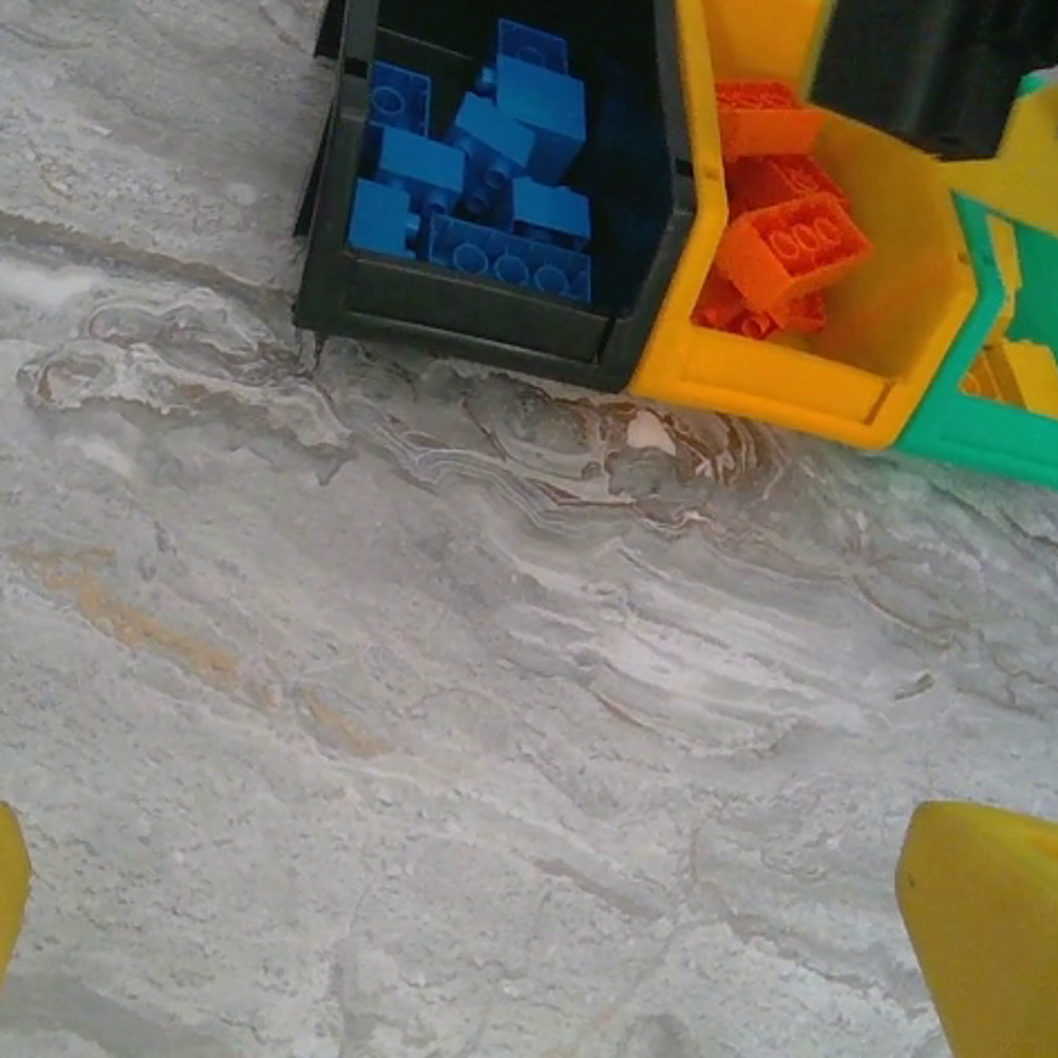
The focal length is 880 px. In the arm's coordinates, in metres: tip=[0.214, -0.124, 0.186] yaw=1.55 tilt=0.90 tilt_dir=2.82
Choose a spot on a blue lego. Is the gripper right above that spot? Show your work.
Blue lego: pixel (466, 247)
Going straight down, the gripper lands at: (239, 877)
Gap right in the image ~ 0.055 m
Gap up in the image ~ 0.209 m
Image right, in the arm's axes = (cos(yaw), sin(yaw)) = (cos(1.55), sin(1.55)) = (0.021, 1.000)
Image up, in the arm's axes = (-sin(yaw), cos(yaw)) = (-1.000, 0.021)
Move = gap right * image right + gap up * image up = 0.055 * (0.021, 1.000) + 0.209 * (-1.000, 0.021) = (-0.208, 0.059) m
Target = tip + move = (0.214, -0.124) + (-0.208, 0.059) = (0.006, -0.065) m
Length of the move = sqrt((-0.208)**2 + 0.059**2) = 0.216 m
Lined up (within 0.02 m)? 0.216 >= 0.02, so no
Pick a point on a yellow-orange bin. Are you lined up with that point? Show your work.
Yellow-orange bin: pixel (848, 385)
Going straight down, the gripper lands at: (239, 877)
Gap right in the image ~ 0.205 m
Gap up in the image ~ 0.175 m
Image right, in the arm's axes = (cos(yaw), sin(yaw)) = (cos(1.55), sin(1.55)) = (0.021, 1.000)
Image up, in the arm's axes = (-sin(yaw), cos(yaw)) = (-1.000, 0.021)
Move = gap right * image right + gap up * image up = 0.205 * (0.021, 1.000) + 0.175 * (-1.000, 0.021) = (-0.171, 0.209) m
Target = tip + move = (0.214, -0.124) + (-0.171, 0.209) = (0.043, 0.085) m
Length of the move = sqrt((-0.171)**2 + 0.209**2) = 0.270 m
Lined up (within 0.02 m)? 0.270 >= 0.02, so no
